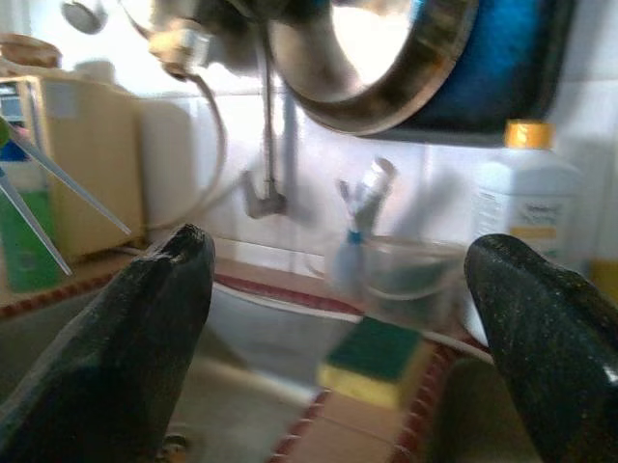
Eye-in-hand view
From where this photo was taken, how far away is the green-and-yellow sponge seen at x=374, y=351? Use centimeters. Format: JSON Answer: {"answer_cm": 35.1}
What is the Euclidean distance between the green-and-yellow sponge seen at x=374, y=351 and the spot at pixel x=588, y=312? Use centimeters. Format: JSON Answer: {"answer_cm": 30.4}
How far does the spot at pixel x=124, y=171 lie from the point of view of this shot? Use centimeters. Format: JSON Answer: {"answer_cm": 66.9}
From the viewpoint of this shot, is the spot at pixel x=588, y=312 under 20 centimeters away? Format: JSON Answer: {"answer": true}
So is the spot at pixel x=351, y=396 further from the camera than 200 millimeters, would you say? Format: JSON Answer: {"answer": true}
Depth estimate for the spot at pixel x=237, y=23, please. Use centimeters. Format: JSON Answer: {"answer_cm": 52.8}
